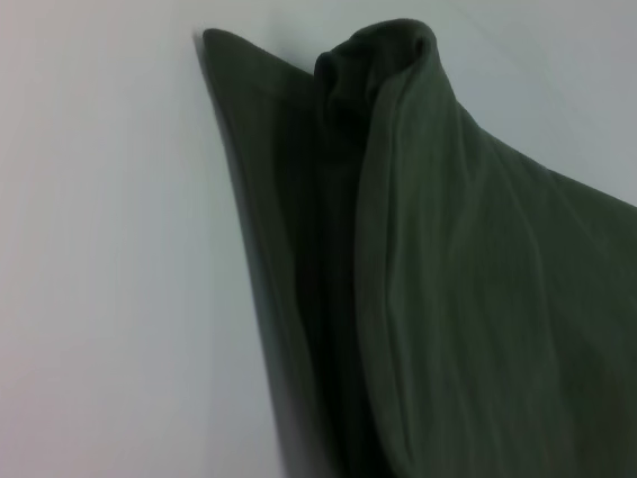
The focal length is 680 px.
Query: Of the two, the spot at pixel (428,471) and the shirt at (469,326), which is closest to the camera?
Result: The spot at pixel (428,471)
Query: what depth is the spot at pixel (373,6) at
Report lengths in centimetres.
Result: 34.5 centimetres
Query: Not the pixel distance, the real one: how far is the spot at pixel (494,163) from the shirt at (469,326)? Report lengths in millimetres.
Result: 113 millimetres
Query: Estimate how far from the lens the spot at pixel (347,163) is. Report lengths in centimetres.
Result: 24.3 centimetres
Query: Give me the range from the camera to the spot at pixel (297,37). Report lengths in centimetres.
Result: 28.4 centimetres
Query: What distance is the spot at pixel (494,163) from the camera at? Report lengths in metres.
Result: 0.364 metres
